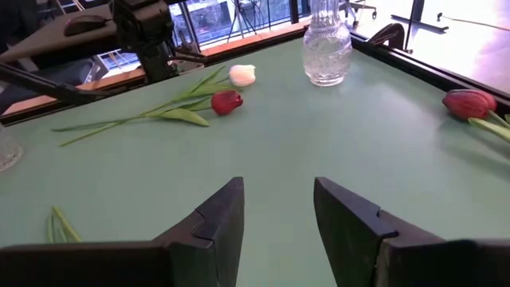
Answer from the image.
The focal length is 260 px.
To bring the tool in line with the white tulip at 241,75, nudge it left.
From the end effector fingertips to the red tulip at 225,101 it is 11.2 inches.
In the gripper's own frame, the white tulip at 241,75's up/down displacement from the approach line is 0.4 inches up.
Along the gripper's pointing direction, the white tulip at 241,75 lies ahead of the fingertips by 13.7 inches.
